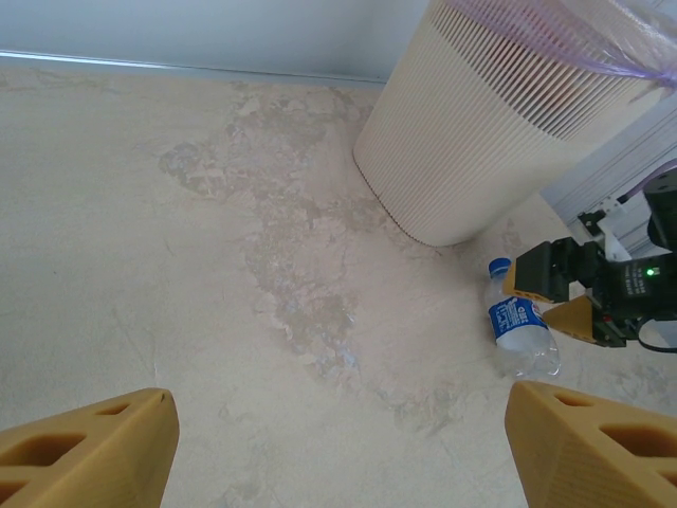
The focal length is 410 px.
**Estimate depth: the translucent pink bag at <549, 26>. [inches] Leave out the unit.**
12.9

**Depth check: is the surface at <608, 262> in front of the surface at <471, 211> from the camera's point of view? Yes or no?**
Yes

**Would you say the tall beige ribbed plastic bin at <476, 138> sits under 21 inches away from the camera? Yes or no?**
Yes

